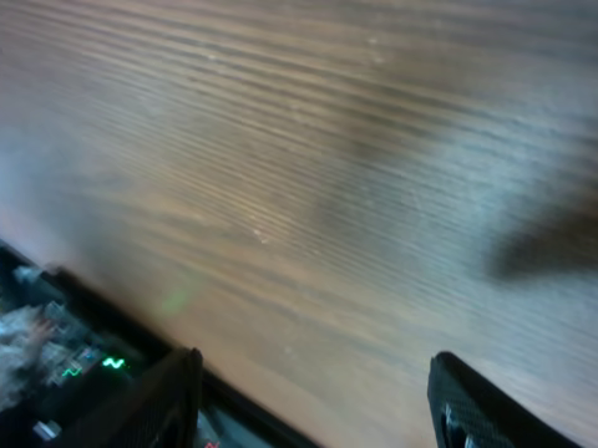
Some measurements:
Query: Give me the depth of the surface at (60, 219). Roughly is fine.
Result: 329 millimetres
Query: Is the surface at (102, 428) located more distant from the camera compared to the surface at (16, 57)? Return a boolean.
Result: False
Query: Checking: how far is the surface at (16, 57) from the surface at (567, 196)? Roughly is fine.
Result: 225 millimetres
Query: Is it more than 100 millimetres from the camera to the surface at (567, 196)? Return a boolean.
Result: False
